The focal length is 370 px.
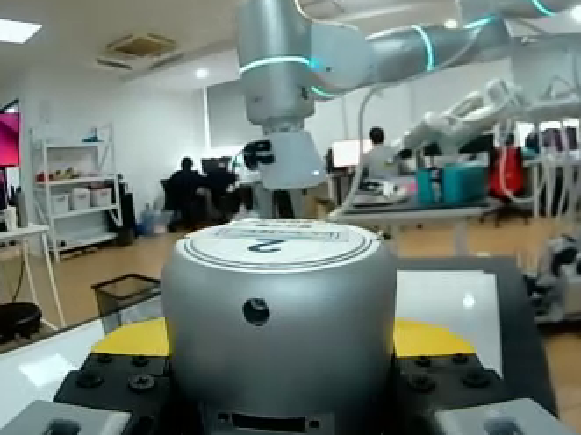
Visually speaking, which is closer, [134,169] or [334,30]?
[334,30]

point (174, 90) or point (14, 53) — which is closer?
point (14, 53)

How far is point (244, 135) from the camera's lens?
5741mm

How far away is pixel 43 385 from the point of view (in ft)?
1.15

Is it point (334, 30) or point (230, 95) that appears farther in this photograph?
point (230, 95)

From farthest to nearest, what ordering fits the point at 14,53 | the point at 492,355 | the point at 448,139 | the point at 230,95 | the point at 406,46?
the point at 230,95
the point at 14,53
the point at 448,139
the point at 406,46
the point at 492,355

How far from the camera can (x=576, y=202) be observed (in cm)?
171.2

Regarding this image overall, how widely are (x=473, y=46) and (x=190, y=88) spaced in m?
6.02

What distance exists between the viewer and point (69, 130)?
439.7 centimetres

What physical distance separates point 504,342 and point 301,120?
0.40m

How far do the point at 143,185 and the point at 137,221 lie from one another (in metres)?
0.58

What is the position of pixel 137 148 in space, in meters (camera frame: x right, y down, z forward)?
(-2.362, -1.017, 5.330)

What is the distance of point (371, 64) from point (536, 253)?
2944 millimetres

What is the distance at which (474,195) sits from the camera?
1.59 m

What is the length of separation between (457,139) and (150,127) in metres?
5.01

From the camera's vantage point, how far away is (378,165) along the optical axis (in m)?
4.15

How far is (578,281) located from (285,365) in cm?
200.8

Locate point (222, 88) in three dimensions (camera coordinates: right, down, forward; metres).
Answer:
(-1.127, -2.087, 5.739)

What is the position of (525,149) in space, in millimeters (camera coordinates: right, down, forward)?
(3034, -766, 4046)

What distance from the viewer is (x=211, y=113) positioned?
19.330 feet

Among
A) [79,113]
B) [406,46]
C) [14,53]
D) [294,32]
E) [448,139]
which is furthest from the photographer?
[79,113]

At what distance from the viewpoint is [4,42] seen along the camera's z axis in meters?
2.86

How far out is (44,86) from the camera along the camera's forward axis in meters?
4.02
